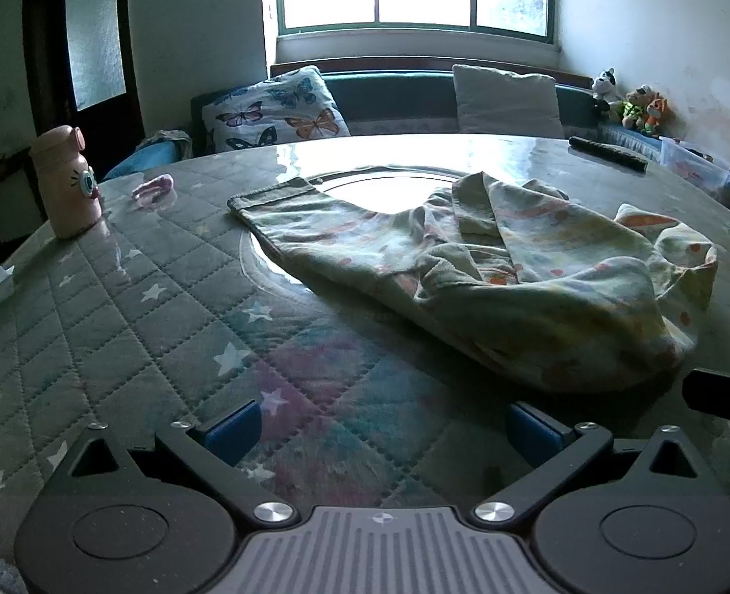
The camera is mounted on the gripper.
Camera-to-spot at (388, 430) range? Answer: 7.0 inches.
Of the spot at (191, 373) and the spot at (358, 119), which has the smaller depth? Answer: The spot at (191, 373).
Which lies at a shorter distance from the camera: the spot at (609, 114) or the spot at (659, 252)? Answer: The spot at (659, 252).
